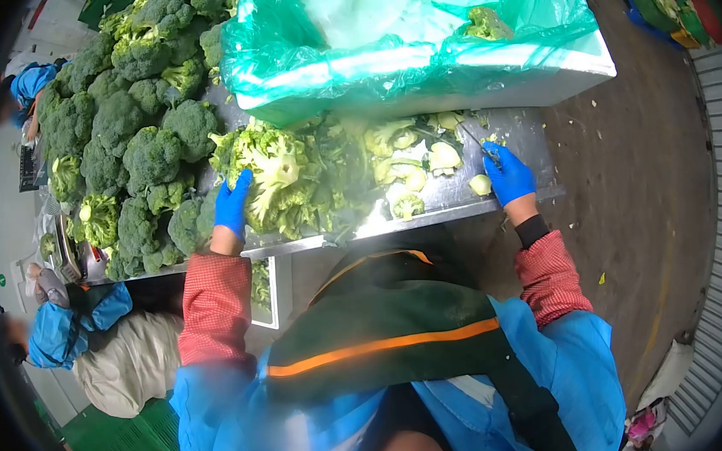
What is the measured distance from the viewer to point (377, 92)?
263mm

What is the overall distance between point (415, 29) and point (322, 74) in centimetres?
30.4

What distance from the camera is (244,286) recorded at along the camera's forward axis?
35.1 centimetres

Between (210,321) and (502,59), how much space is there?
494mm

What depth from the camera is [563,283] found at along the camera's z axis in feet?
0.983

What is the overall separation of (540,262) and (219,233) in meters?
0.478

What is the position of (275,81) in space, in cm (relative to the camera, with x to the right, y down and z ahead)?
(-9.9, -16.2, 25.8)

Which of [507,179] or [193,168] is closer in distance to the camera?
[507,179]

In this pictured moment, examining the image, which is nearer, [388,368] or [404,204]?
[388,368]

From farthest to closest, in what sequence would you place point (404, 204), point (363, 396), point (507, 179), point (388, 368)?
point (404, 204)
point (507, 179)
point (388, 368)
point (363, 396)

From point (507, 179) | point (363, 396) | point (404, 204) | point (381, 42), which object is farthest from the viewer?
point (404, 204)

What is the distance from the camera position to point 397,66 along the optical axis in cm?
24.9

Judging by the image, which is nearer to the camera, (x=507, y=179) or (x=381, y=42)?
(x=381, y=42)

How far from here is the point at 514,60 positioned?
0.217m

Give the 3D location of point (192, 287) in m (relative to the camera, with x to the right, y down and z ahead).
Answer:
(-0.240, 0.088, 0.314)

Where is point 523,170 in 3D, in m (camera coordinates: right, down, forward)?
(0.268, -0.090, 0.371)

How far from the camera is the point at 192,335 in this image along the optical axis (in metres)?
0.290

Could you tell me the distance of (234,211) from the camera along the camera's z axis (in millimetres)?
348

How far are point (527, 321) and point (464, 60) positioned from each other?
29.5 centimetres

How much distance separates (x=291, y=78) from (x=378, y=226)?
12.26 inches

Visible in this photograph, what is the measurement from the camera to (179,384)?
0.237 metres

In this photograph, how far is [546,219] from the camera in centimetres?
113.4

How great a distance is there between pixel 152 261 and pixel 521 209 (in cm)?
78.3
